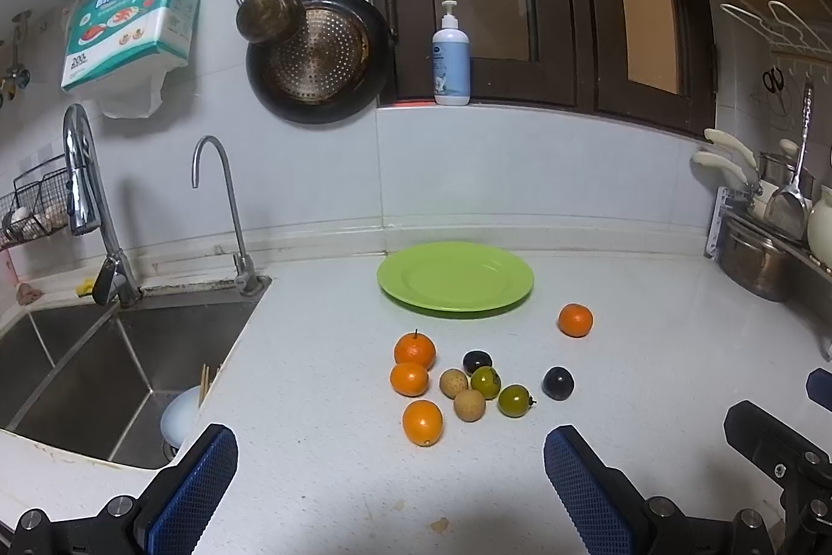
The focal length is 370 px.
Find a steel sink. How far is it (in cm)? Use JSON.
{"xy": [74, 371], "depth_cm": 44.7}
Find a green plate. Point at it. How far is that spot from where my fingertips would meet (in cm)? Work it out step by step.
Where the fingertips would meet: at (390, 418), depth ≈ 13.1 cm
Green plate: at (454, 275), depth ≈ 53.0 cm
Forward = object depth − fingertip depth = 53.0 − 13.1 = 39.9 cm
Right of the fingertips ≈ 9.2 cm
Down from the fingertips ≈ -10.0 cm
Straight-line distance = √(forward² + right² + down²) = √(39.9² + 9.2² + (-10.0)²) = 42.2 cm
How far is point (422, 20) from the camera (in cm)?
47.6
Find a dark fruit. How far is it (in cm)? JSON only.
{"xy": [476, 360], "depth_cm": 34.0}
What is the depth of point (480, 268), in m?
0.543
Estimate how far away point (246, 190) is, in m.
0.578
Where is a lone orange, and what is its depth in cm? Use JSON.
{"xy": [576, 320], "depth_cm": 38.3}
